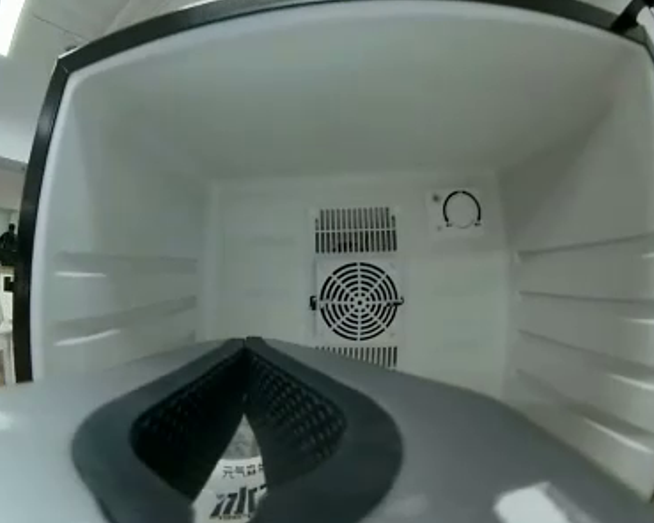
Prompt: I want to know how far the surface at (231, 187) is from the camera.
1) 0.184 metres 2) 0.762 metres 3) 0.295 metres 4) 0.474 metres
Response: 3

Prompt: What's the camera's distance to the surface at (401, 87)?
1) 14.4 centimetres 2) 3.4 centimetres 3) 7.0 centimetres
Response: 1

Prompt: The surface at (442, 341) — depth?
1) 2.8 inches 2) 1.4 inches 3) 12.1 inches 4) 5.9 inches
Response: 3

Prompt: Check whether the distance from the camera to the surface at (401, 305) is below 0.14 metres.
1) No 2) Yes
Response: 1

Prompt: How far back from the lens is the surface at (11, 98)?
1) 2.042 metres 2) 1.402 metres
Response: 2

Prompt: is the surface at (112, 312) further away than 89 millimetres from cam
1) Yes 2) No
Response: 1

